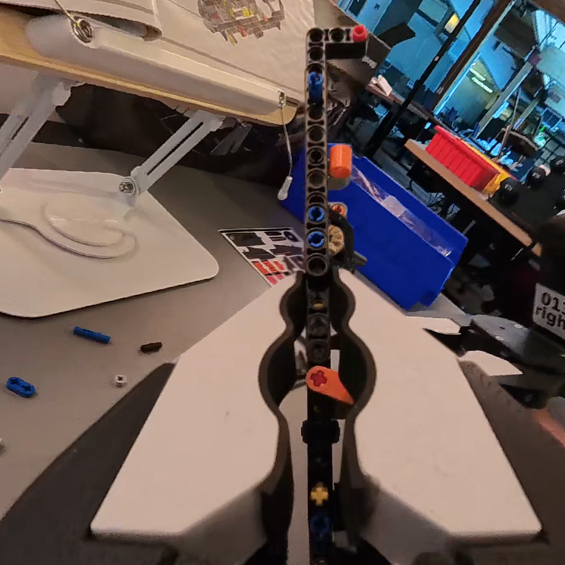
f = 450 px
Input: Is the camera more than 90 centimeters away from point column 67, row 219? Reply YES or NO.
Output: NO.
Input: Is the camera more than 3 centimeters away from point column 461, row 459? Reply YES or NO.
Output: YES.
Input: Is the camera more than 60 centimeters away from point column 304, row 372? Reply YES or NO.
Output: NO.
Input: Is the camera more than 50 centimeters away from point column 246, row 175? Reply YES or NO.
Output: YES.
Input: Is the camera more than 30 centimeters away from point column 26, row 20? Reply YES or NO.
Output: NO.
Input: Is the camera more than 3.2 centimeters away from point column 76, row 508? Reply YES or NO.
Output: YES.
